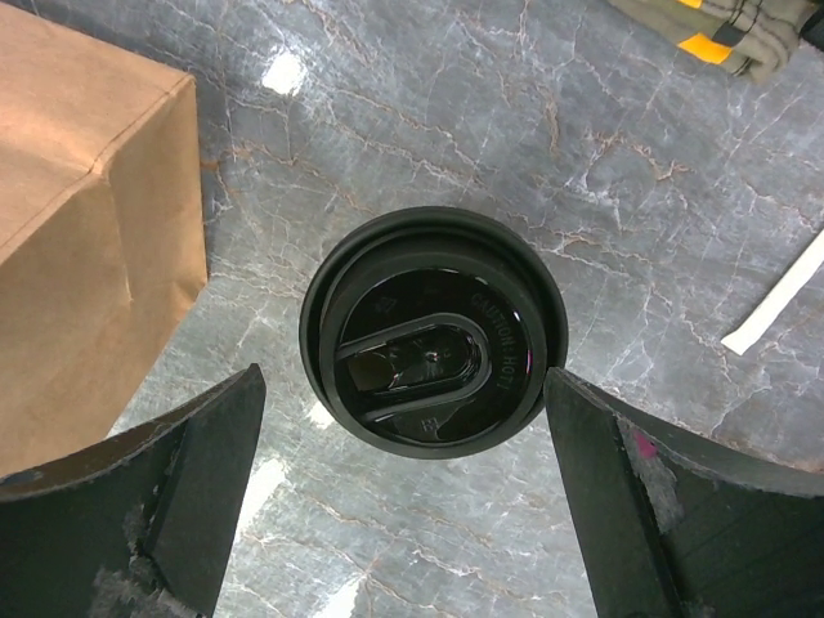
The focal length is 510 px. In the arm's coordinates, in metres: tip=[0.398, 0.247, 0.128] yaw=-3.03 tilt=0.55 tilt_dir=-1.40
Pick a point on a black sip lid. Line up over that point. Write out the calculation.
Black sip lid: at (431, 328)
Where the gripper would land: (404, 364)
Gap right in the picture ≈ 0.008 m
Gap up in the picture ≈ 0.012 m
Picture right, in the arm's axes = (cos(yaw), sin(yaw)) = (cos(-3.03), sin(-3.03)) = (-0.994, -0.111)
Picture up, in the arm's axes = (-sin(yaw), cos(yaw)) = (0.111, -0.994)
Move = gap right × picture right + gap up × picture up = 0.008 × (-0.994, -0.111) + 0.012 × (0.111, -0.994) = (-0.007, -0.013) m
Goal = tip + move = (0.398, 0.247) + (-0.007, -0.013) = (0.391, 0.234) m
Length of the move = √((-0.007)² + (-0.013)²) = 0.015 m
Lined up already (within 0.02 m)? 0.015 < 0.02, so yes
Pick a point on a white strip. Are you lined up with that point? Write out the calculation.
White strip: at (773, 314)
Where the gripper would land: (404, 364)
Gap right in the picture ≈ 0.182 m
Gap up in the picture ≈ -0.015 m, ignoring height (the point only appears above the landing spot because of the viewpoint)
Picture right, in the arm's axes = (cos(yaw), sin(yaw)) = (cos(-3.03), sin(-3.03)) = (-0.994, -0.111)
Picture up, in the arm's axes = (-sin(yaw), cos(yaw)) = (0.111, -0.994)
Move = gap right × picture right + gap up × picture up = 0.182 × (-0.994, -0.111) + (-0.015) × (0.111, -0.994) = (-0.183, -0.005) m
Goal = tip + move = (0.398, 0.247) + (-0.183, -0.005) = (0.215, 0.242) m
Length of the move = √((-0.183)² + (-0.005)²) = 0.183 m
Lined up (within 0.02 m)? 0.183 ≥ 0.02, so no
